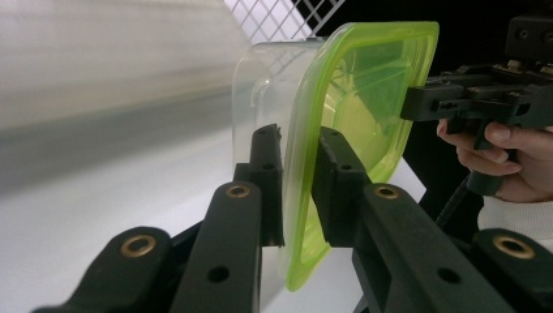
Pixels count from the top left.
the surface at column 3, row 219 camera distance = 7 inches
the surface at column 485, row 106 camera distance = 7 inches
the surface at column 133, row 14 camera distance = 12 inches
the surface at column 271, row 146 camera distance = 4 inches
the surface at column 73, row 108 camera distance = 9 inches
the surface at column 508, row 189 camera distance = 10 inches
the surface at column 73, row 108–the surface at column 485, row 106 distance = 12 inches
